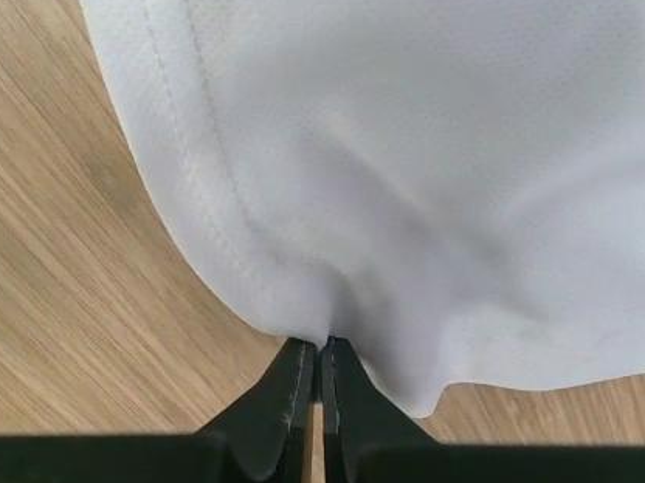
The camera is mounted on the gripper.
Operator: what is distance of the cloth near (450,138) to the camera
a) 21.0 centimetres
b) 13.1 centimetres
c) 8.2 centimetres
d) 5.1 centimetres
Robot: b)
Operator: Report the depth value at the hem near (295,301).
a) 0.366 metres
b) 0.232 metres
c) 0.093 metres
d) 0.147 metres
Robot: d)
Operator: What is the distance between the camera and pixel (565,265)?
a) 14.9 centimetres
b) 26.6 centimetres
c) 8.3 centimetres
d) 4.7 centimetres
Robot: a)
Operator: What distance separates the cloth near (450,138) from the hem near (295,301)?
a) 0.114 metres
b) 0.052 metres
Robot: b)
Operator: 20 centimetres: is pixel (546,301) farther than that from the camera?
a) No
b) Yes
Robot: a)
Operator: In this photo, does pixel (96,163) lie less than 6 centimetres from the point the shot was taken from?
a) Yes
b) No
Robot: b)
